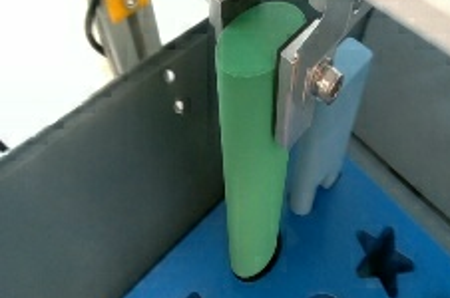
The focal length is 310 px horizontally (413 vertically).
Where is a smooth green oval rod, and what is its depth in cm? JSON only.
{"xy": [247, 48], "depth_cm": 12.2}
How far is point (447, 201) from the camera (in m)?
0.309
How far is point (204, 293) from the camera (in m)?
0.229
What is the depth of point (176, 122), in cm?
23.5
